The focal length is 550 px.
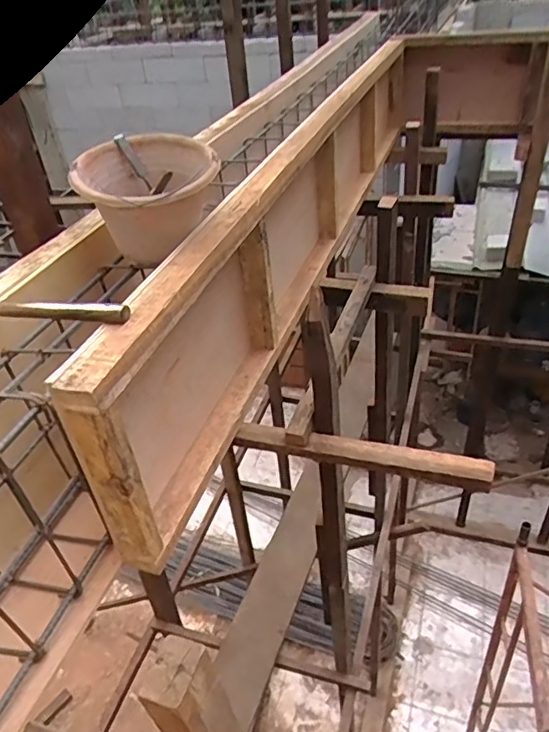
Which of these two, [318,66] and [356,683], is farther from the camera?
[318,66]

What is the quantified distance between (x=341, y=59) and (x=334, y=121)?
1099 millimetres

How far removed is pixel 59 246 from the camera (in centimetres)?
99.3

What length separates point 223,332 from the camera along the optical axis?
1.16m

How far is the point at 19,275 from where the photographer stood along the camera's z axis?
0.93 m

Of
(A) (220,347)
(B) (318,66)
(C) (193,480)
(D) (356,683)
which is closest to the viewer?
(C) (193,480)

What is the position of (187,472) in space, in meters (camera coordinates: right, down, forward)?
(-0.163, 0.199, 1.030)

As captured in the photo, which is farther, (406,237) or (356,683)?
(406,237)

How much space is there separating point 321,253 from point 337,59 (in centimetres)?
116.2

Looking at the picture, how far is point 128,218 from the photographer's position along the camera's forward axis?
893mm

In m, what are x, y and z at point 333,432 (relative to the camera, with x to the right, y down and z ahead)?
(0.120, 0.135, 1.126)

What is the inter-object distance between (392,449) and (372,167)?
1421 millimetres

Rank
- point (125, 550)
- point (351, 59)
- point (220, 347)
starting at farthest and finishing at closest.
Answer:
point (351, 59), point (220, 347), point (125, 550)

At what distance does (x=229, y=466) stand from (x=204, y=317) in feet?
4.44

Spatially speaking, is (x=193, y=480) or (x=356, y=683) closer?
(x=193, y=480)

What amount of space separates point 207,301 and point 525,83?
85.87 inches

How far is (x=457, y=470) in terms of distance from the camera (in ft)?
3.36

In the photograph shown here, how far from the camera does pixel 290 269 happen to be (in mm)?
1580

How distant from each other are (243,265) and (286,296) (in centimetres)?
38.1

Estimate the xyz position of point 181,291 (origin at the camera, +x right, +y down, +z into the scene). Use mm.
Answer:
(-141, -113, 834)

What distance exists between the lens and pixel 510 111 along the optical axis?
7.995 feet

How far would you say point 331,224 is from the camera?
1.68 metres

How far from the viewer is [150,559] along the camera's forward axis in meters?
0.88
